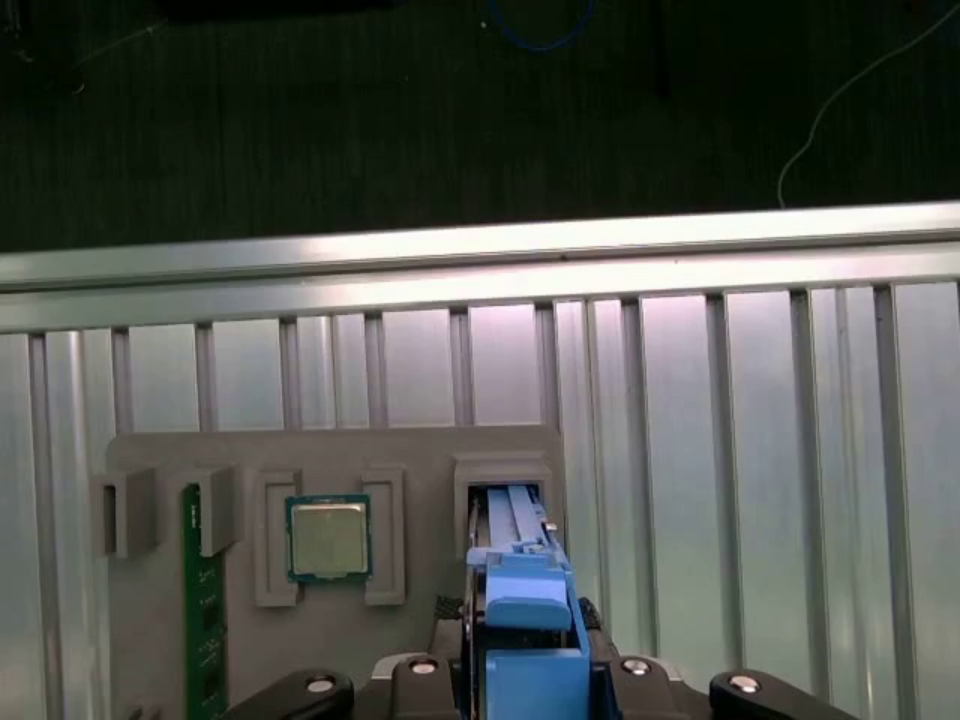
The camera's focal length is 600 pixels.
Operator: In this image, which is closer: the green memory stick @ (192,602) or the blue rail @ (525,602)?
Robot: blue rail
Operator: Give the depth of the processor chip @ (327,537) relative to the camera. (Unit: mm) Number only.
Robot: 254
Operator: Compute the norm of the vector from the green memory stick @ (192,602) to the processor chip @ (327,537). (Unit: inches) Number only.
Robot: 2.4
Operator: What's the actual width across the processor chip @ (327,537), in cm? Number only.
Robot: 3.5
